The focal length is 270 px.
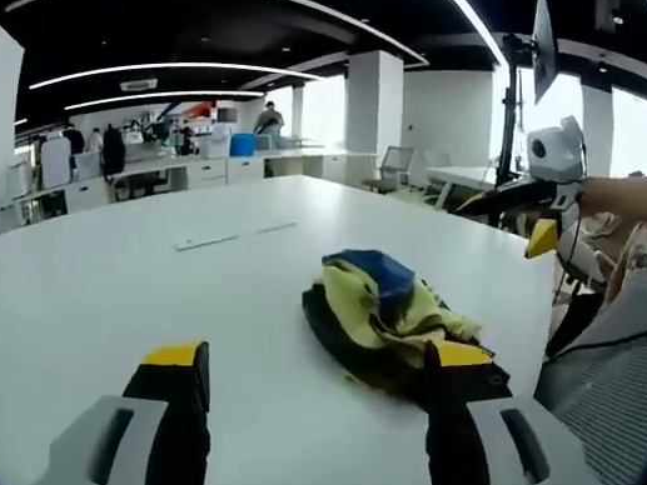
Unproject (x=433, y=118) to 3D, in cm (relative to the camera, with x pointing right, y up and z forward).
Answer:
(226.1, 249.0, 462.8)

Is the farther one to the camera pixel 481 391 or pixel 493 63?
pixel 493 63

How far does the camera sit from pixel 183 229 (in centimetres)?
56.4

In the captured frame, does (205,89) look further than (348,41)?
Yes

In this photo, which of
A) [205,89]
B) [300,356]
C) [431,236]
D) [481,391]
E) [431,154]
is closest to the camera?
[481,391]

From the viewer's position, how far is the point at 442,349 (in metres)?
0.095

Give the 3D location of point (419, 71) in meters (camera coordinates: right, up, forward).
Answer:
(2.104, 3.604, 4.538)

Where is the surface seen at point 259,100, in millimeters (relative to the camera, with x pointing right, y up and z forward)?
(-1758, 3951, 6493)

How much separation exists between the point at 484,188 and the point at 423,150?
352.7cm

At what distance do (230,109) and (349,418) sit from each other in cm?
570.2

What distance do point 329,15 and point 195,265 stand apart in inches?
153.60

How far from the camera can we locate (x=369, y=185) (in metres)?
3.336

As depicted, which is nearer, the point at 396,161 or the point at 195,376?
the point at 195,376

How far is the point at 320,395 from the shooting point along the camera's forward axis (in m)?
0.209

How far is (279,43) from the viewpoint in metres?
3.932

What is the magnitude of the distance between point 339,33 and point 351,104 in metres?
1.412

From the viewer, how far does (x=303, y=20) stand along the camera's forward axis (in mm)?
2825

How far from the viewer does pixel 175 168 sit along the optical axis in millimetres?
2180

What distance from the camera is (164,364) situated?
7.9 centimetres

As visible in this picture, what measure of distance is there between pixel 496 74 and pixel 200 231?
553.3cm

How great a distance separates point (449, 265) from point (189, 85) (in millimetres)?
7390

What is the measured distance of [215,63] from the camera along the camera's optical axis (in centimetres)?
426.4

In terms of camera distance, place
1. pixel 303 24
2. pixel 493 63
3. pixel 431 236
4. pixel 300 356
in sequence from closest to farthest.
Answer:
pixel 300 356 → pixel 431 236 → pixel 303 24 → pixel 493 63
